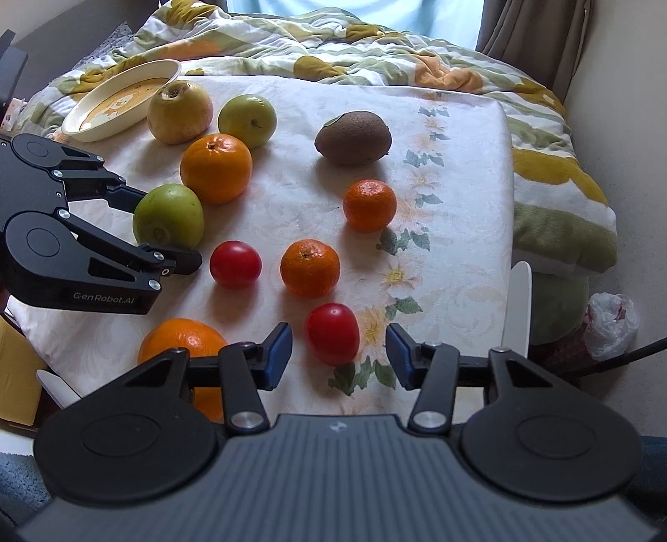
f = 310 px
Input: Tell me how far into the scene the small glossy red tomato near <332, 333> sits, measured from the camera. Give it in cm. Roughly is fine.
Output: The camera is 16 centimetres from the small glossy red tomato near <332, 333>.
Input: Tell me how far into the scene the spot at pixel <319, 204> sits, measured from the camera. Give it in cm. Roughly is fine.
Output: The camera is 23 centimetres from the spot at pixel <319, 204>.
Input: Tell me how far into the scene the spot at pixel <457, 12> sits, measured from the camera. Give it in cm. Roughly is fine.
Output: The camera is 100 centimetres from the spot at pixel <457, 12>.
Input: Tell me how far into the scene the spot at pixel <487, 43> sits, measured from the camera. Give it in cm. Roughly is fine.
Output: The camera is 98 centimetres from the spot at pixel <487, 43>.
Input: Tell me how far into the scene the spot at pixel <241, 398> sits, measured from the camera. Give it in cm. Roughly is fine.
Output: The camera is 7 centimetres from the spot at pixel <241, 398>.
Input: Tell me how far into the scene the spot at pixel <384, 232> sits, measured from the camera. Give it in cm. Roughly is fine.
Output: The camera is 22 centimetres from the spot at pixel <384, 232>.
